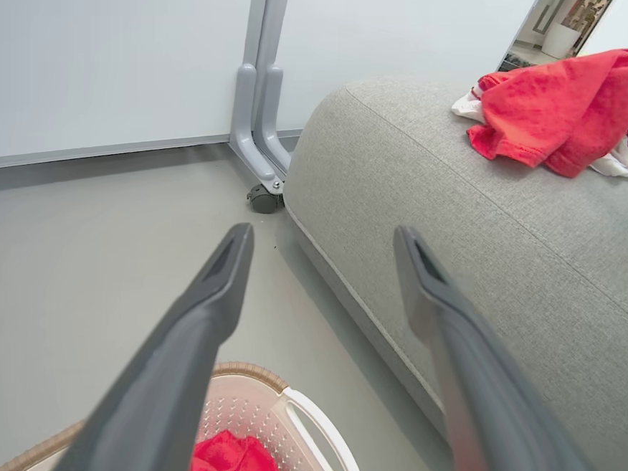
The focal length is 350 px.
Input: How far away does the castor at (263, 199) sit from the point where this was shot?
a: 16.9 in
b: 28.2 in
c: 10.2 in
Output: b
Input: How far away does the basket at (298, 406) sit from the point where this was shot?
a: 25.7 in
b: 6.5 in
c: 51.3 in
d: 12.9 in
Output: d
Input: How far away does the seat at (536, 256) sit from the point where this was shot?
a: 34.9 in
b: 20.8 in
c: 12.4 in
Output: c
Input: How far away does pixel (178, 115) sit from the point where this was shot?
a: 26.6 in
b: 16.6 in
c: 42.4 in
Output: a
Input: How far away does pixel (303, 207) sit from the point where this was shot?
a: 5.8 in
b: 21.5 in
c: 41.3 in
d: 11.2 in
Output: b
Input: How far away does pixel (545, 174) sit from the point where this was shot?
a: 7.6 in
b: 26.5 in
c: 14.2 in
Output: c
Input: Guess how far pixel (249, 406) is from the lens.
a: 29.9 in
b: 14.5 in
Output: b
